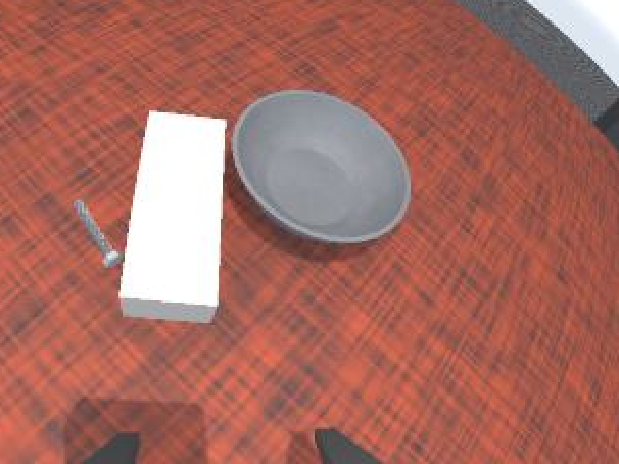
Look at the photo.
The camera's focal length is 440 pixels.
The difference in camera distance, the spot at (x=372, y=279) minus the block near (x=176, y=221), is 5.5 cm.
Between the spot at (x=240, y=348) and the bowl near (x=321, y=166), the distance is 13.1 cm.
Relative to the camera, the bowl near (x=321, y=166) sits at a depth of 28.4 cm.
The scene depth at the spot at (x=575, y=217) is 37.6 cm.
